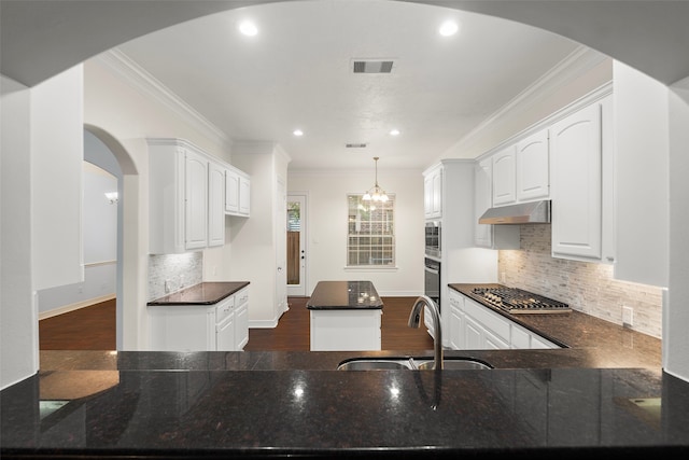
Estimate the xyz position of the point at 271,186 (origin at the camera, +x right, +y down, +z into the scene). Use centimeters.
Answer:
(-116, -69, 510)

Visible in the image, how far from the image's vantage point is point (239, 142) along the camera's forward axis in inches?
197

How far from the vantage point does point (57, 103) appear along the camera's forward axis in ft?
3.50

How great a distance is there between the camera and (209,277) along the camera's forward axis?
4.37m

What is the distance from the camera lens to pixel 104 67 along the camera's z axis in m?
2.47

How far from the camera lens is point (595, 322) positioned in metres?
2.32

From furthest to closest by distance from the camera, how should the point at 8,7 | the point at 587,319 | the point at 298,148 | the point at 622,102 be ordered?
the point at 298,148, the point at 587,319, the point at 622,102, the point at 8,7

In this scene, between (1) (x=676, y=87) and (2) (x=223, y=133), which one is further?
(2) (x=223, y=133)

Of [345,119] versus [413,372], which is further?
[345,119]

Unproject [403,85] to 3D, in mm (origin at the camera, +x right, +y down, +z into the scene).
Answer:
(560, -1376, 3037)

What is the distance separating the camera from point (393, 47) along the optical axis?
2.41 m

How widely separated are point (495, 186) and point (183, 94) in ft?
11.1

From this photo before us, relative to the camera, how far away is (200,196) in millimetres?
3434

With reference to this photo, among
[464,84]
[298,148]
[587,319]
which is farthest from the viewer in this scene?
[298,148]

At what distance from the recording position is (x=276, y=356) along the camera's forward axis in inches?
65.1

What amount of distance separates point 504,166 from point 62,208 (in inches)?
132

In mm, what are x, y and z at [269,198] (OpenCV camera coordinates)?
(-1199, -500, 5102)

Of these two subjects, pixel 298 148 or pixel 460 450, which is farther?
pixel 298 148

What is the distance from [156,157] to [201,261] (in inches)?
62.5

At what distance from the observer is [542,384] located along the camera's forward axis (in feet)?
3.01

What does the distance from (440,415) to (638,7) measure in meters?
1.10

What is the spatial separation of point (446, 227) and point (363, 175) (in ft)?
12.2

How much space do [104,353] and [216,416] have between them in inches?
52.6
